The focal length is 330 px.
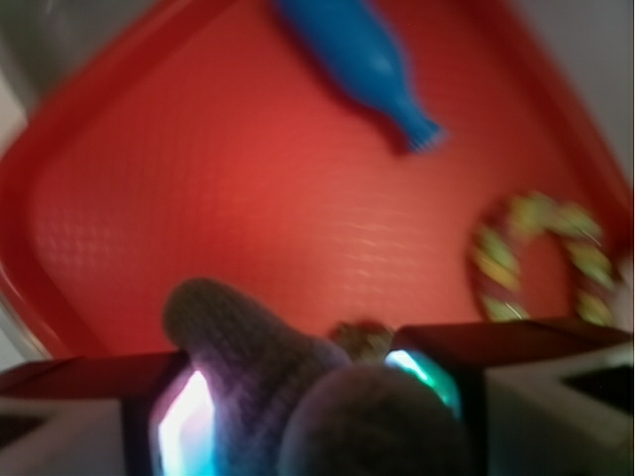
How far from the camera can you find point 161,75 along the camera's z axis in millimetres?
149

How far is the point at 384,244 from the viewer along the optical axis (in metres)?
0.158

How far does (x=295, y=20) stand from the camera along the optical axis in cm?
14.5

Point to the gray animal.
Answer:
[267,377]

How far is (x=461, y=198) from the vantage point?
0.156 meters

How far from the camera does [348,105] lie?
15.2cm

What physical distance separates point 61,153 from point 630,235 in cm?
29.5

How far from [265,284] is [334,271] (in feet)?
0.112

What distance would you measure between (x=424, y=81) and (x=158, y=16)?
12.6 cm

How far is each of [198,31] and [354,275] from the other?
0.137 meters

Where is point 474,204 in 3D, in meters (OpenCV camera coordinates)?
(0.084, -0.019, 0.156)

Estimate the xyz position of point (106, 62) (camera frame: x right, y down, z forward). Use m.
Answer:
(-0.090, -0.083, 0.142)

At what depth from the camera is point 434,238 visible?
15.8 centimetres

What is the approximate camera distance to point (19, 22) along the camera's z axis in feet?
0.487

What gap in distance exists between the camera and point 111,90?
0.149 m
